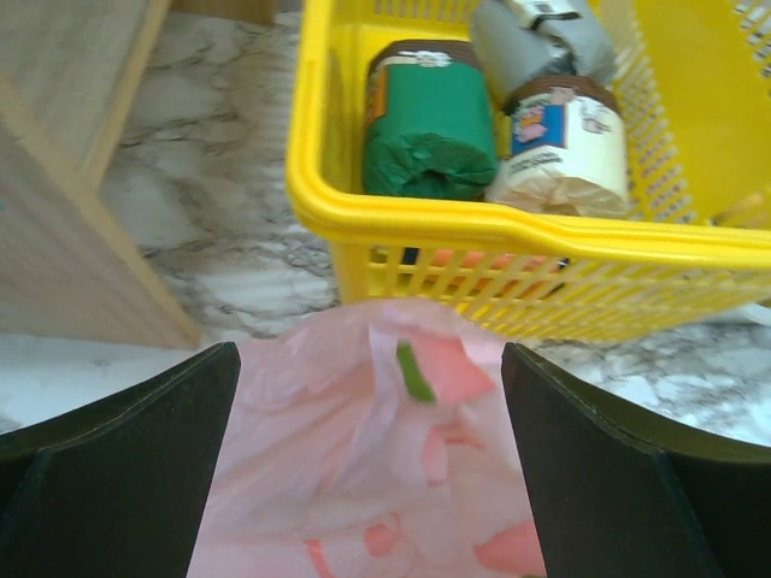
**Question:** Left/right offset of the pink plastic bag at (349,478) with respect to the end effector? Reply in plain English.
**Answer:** The side-to-side move that centers the gripper on the pink plastic bag at (349,478) is 1.6 cm left.

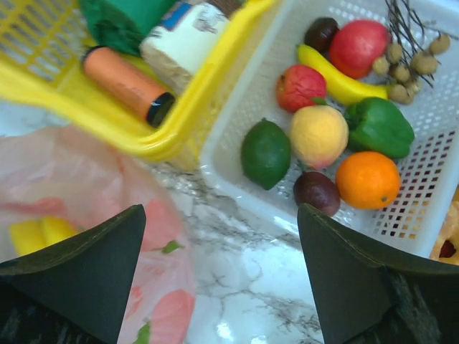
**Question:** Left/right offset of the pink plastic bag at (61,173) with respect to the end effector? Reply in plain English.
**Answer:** The side-to-side move that centers the gripper on the pink plastic bag at (61,173) is 16.6 cm left.

